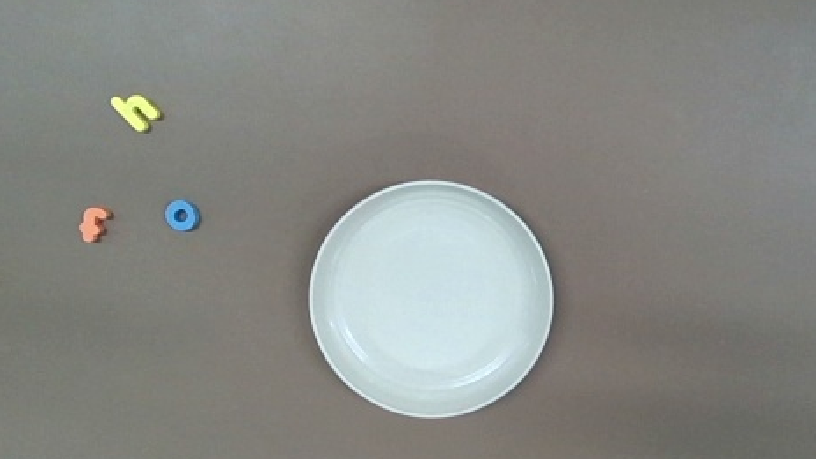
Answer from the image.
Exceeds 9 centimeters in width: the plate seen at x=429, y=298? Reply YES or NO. YES
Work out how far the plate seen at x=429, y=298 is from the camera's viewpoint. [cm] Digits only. 57.1
